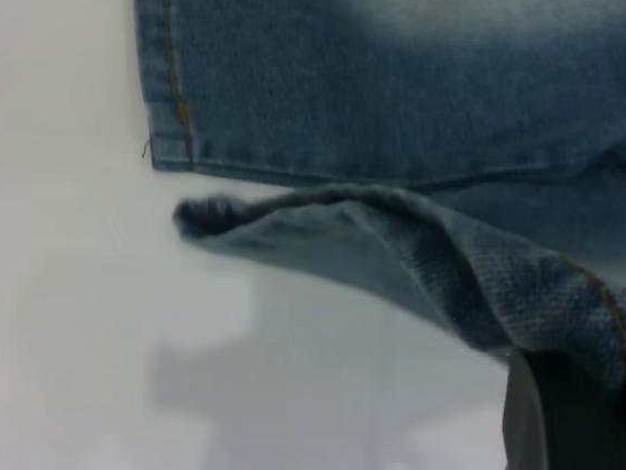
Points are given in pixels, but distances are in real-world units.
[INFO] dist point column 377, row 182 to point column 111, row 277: 0.13 metres.
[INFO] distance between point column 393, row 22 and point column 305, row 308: 0.14 metres.
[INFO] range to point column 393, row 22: 0.32 metres.
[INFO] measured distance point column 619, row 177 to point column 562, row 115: 0.04 metres.
